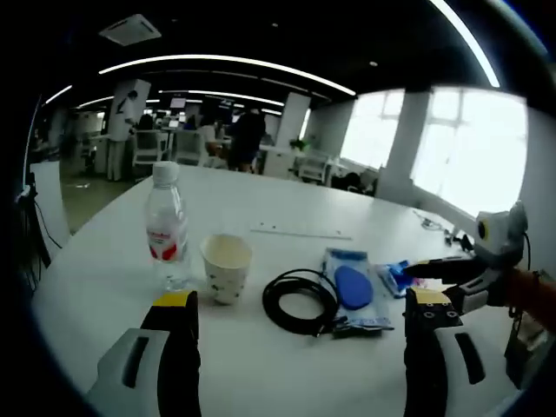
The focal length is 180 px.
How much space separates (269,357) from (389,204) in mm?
1237

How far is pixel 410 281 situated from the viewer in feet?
1.183

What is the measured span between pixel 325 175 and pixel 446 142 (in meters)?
2.240

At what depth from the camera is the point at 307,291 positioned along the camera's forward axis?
0.956 ft

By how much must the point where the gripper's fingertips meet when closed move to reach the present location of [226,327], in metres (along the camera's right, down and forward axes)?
(-0.087, 0.094, 0.065)

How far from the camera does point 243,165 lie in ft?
8.245

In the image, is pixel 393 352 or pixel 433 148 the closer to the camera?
pixel 393 352

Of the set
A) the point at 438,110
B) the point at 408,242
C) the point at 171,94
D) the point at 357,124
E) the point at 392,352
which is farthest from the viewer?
the point at 357,124

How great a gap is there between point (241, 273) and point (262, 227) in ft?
0.858

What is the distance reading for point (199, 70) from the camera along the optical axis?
3.332 m

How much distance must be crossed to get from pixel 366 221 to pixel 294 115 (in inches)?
211.93

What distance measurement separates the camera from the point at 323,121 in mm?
5299

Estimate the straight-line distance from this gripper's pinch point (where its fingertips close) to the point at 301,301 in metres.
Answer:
0.169

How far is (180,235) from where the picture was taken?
18.5 cm

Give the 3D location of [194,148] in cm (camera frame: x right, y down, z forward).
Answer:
(-140.8, -88.6, 214.2)

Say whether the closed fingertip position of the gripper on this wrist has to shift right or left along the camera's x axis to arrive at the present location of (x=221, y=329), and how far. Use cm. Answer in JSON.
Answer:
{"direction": "left", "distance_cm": 9.1}

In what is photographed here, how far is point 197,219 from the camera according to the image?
0.408 metres

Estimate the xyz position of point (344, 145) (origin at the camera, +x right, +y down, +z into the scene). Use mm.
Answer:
(1190, -1693, 4280)

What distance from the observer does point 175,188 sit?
0.176 metres

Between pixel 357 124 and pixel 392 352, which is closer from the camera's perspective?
pixel 392 352

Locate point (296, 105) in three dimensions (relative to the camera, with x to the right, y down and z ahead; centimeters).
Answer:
(-0.1, -335.4, 504.6)

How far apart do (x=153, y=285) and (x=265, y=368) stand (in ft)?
0.648

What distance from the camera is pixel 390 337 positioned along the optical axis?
0.706 ft

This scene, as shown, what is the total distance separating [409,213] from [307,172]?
2.446 metres

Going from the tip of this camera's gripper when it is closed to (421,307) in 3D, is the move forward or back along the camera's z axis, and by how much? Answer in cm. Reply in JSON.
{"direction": "back", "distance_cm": 5.4}

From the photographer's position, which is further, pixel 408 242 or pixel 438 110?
pixel 438 110

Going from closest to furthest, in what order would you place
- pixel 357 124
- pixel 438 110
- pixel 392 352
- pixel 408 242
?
pixel 392 352 < pixel 408 242 < pixel 438 110 < pixel 357 124
